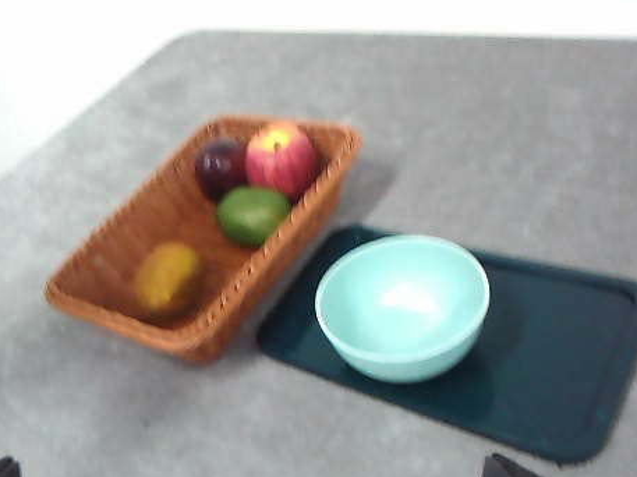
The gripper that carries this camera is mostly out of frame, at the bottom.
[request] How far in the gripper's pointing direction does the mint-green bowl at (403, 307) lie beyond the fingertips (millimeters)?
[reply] 364
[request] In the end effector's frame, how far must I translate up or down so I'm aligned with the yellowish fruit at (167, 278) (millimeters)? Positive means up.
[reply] -86
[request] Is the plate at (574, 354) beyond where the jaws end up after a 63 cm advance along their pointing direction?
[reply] No
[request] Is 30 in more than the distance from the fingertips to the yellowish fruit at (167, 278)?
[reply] Yes
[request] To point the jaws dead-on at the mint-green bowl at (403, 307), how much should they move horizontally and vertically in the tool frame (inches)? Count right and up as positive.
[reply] (4.7, -3.7)
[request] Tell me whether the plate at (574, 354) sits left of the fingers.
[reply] No
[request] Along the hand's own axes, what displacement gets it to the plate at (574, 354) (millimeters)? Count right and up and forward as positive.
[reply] (225, -107, 298)
